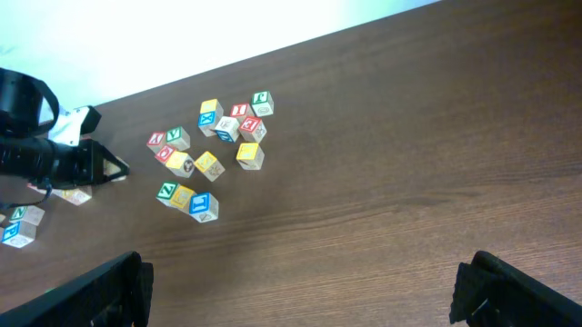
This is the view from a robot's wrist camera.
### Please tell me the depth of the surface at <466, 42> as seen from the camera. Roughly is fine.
51 cm.

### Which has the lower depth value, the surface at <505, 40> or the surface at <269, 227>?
The surface at <269, 227>.

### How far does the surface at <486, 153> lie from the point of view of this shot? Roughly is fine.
38 cm.

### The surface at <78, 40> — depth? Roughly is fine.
58 cm.

